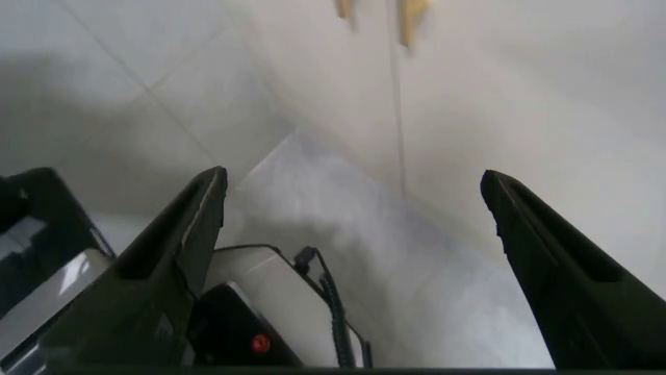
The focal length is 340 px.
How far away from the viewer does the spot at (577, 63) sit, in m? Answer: The camera is 0.212 metres from the spot at (577, 63).
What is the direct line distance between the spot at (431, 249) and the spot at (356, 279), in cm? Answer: roughly 17.9 centimetres
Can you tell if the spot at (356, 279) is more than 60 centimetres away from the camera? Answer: Yes
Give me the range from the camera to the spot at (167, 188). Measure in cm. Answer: I'd say 81.4 centimetres.
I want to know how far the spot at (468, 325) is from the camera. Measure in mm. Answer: 656 millimetres or so.
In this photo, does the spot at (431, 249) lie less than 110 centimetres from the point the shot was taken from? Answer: Yes
